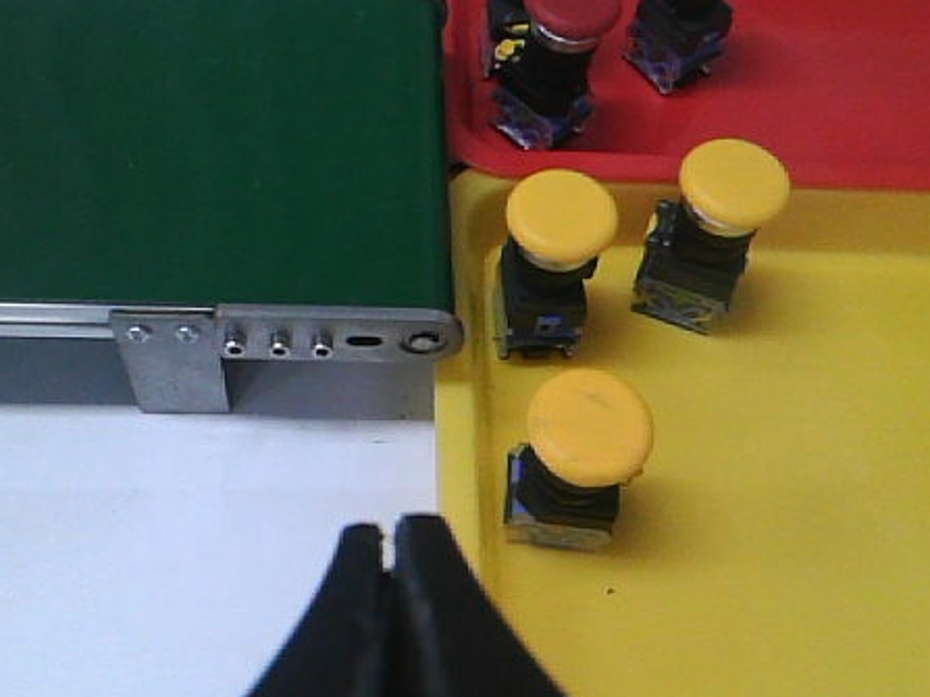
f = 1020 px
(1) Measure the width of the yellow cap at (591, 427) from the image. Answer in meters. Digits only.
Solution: 0.037
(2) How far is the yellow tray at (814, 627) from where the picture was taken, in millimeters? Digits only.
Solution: 348
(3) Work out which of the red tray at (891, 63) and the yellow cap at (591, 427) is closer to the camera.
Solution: yellow cap
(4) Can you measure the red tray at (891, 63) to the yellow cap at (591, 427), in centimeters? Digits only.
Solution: 30.4
